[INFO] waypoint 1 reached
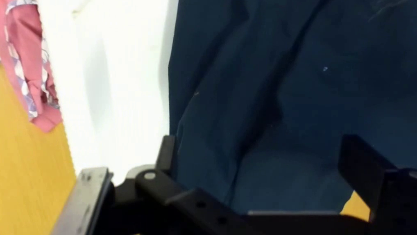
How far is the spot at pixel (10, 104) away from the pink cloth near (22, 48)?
roughly 4.2 inches
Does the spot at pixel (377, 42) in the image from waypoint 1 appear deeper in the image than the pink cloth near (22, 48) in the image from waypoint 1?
no
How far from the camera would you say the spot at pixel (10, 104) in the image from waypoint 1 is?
roughly 14.9 inches
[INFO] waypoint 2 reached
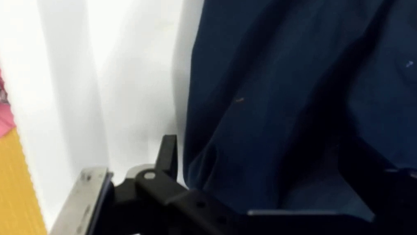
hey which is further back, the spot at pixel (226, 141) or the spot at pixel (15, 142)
the spot at pixel (15, 142)
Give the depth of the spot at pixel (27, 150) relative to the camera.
roughly 6.2 inches
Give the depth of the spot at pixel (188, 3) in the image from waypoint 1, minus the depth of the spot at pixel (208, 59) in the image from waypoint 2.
2.7 inches
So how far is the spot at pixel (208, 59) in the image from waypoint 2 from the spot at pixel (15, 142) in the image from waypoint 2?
roughly 10.2 inches
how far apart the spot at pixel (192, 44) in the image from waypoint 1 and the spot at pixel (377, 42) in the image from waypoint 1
roughly 6.0 inches
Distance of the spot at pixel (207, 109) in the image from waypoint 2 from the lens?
roughly 6.4 inches
